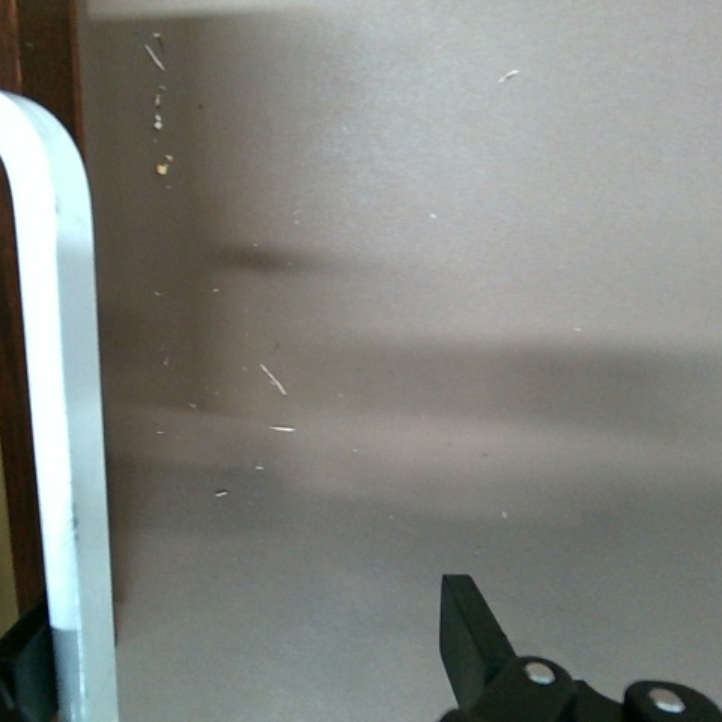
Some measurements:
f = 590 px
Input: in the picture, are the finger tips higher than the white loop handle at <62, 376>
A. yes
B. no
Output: B
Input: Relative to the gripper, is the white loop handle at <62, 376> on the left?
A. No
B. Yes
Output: B
